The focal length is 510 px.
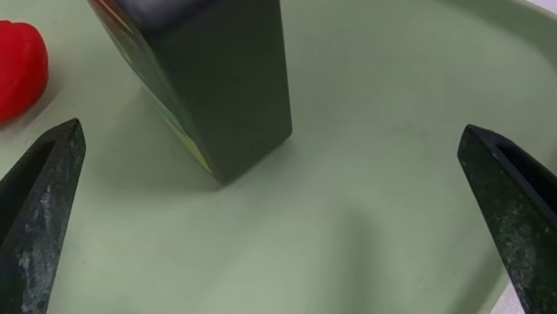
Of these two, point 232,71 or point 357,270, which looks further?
point 357,270

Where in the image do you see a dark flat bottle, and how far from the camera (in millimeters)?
(200,41), 109 millimeters

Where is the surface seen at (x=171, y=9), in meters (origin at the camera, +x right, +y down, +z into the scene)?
(-0.021, -0.029, 0.098)

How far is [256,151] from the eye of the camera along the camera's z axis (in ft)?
0.582

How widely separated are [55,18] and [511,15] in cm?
19.3

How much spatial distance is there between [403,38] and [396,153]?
1.96 inches

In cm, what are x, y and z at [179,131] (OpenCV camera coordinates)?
(-3.4, -0.8, 16.7)

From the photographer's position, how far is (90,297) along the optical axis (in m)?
0.174

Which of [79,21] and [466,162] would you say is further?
[79,21]

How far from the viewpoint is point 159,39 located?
3.95 inches

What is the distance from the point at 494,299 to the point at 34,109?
0.186 meters

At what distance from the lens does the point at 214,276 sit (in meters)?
0.174

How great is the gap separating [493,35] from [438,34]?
0.020m

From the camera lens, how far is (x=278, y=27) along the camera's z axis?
0.127 metres

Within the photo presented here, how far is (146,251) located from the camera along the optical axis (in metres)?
0.179

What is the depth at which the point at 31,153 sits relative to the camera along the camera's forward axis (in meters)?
0.101

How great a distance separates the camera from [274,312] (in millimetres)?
168
